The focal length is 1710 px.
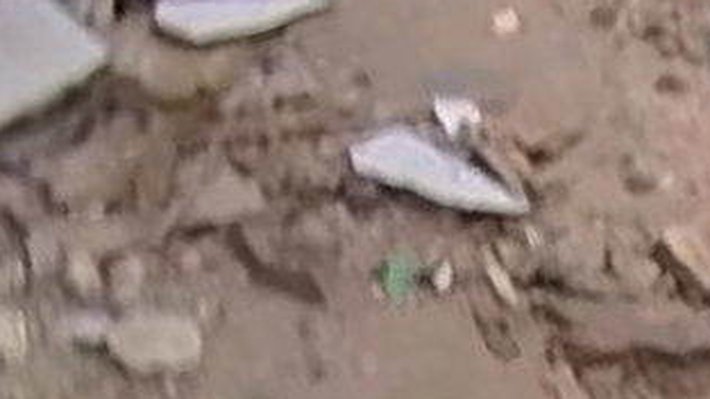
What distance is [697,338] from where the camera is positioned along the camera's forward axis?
2.396 ft

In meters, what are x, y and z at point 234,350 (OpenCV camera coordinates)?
(-0.053, 0.066, 0.749)

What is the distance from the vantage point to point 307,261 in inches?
30.84

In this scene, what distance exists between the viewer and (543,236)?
78.5cm

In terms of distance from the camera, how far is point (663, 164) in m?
0.831

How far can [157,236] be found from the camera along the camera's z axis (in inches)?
31.37

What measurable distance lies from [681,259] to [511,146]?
0.108 meters

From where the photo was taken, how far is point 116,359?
0.740m

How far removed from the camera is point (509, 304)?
75.2 cm

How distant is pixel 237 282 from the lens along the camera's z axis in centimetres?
77.7

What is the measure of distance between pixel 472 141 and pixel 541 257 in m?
0.081

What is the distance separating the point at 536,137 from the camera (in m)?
0.834

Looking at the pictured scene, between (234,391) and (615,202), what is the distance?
0.676 feet

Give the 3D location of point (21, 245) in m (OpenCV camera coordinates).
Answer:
(-0.156, 0.022, 0.797)

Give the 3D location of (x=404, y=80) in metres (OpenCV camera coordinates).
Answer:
(0.026, -0.062, 0.888)

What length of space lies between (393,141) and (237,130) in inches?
3.34

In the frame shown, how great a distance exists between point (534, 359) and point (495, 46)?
243mm
